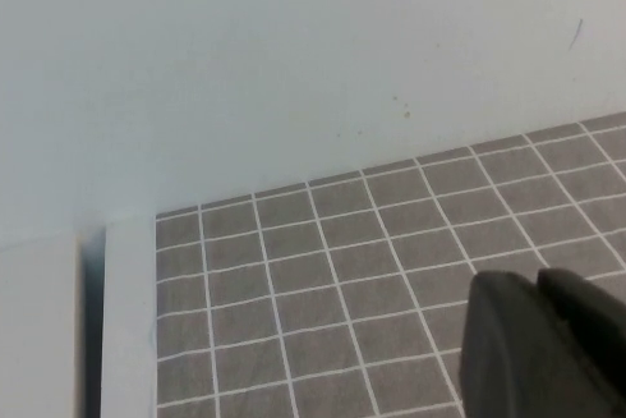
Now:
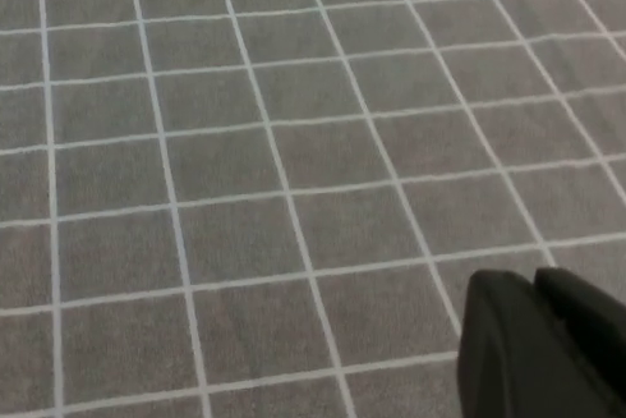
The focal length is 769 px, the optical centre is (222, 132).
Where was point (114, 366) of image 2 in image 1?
out of view
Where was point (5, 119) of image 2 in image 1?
out of view
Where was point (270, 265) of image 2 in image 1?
out of view
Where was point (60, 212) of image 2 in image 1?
out of view
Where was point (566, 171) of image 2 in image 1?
out of view
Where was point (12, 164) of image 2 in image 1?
out of view
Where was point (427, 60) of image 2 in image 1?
hidden
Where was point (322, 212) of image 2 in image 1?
out of view
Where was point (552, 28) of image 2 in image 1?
out of view
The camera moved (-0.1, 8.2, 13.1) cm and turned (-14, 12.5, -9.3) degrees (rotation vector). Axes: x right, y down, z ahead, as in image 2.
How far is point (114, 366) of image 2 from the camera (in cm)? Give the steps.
In image 1: out of view, so can't triangulate
Depth ≈ 27.9 cm
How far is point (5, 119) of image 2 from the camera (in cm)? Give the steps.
In image 1: out of view, so can't triangulate
Depth ≈ 36.1 cm
